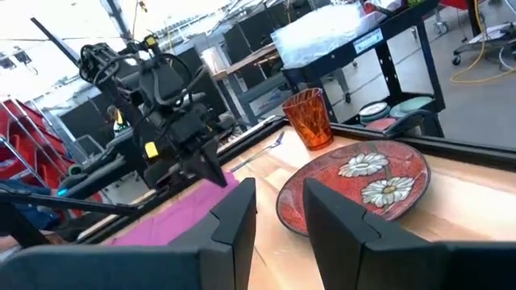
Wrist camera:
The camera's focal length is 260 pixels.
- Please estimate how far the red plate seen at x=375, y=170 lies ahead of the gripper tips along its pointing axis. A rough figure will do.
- Looks like 10 in.
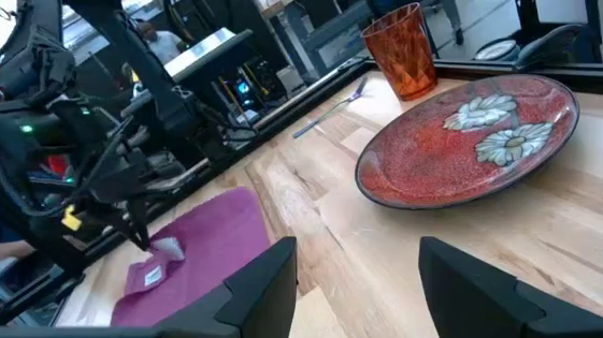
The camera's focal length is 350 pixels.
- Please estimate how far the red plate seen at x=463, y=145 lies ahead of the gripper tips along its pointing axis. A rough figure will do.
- Looks like 10 in.
